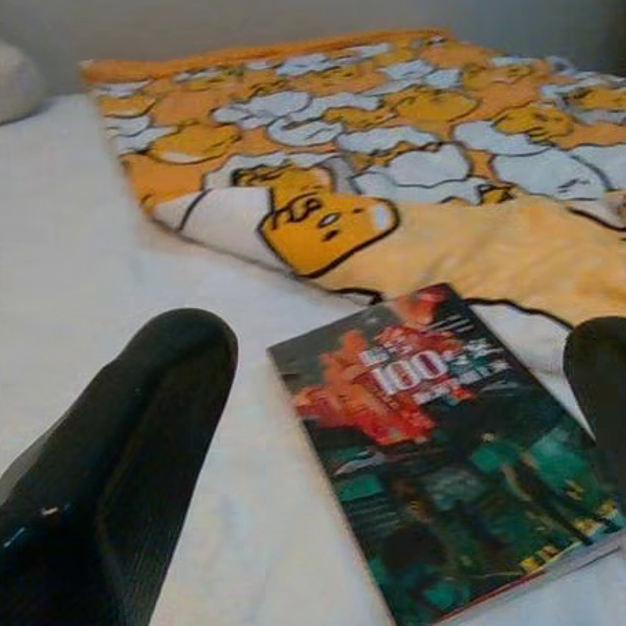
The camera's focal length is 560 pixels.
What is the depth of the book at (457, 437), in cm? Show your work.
Actual span: about 13.3 cm
Edges: (335, 494), (549, 395)
Apparent span = sqrt((549 - 335)^2 + (494 - 395)^2) = 236 px
Distance from the camera = focal length * actual span / apparent span = 560 * 13.3 / 236 = 31.6 cm
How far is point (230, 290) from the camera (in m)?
0.447
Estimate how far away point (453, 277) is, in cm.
40.3
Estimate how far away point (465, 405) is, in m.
0.314
